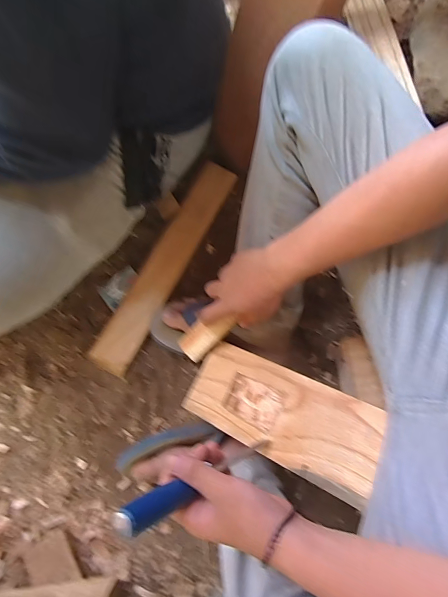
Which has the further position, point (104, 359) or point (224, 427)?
point (104, 359)

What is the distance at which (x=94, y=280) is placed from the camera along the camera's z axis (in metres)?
0.66

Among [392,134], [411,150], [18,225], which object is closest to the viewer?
[411,150]

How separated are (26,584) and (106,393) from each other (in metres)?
0.30

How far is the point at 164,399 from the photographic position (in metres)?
0.62

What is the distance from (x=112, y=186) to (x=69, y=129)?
0.14 m

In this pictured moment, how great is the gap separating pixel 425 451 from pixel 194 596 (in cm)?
46.3

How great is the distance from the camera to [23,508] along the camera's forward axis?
1.904 ft

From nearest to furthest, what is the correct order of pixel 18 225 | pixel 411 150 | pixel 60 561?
pixel 411 150, pixel 18 225, pixel 60 561

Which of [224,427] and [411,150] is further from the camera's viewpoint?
[224,427]

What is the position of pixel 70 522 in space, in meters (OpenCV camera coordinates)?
(-0.251, 0.368, 0.572)

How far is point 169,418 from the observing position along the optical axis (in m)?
0.61

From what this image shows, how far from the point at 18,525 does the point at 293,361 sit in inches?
20.91

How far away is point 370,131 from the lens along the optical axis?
1.166 feet

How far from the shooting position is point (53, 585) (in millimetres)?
534

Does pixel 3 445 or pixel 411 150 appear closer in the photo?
pixel 411 150

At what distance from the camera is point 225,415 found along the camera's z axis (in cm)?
49.2

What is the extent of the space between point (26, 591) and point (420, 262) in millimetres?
705

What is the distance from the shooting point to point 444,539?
295 millimetres

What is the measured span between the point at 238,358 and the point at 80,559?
41.3cm

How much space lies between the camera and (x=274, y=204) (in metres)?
0.45

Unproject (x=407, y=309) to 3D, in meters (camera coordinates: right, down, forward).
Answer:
(0.184, 0.011, 0.351)

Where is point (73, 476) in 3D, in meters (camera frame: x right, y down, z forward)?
(-0.256, 0.303, 0.594)
